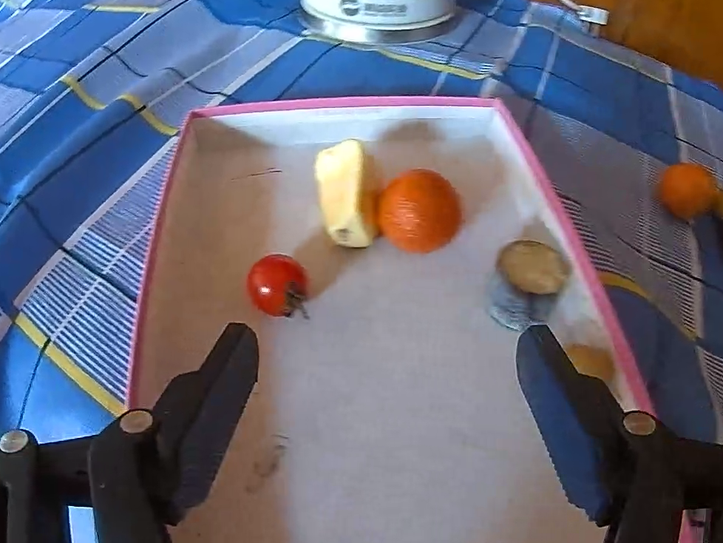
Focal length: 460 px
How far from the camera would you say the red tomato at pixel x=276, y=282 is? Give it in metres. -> The camera is 0.178 m from the red tomato at pixel x=276, y=282.
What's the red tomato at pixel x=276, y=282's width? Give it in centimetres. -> About 2.5 cm.
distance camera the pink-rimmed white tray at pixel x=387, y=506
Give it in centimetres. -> Maybe 14.0 cm.
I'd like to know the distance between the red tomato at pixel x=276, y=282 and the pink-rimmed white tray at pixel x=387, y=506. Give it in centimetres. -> My estimate is 9.8 cm.
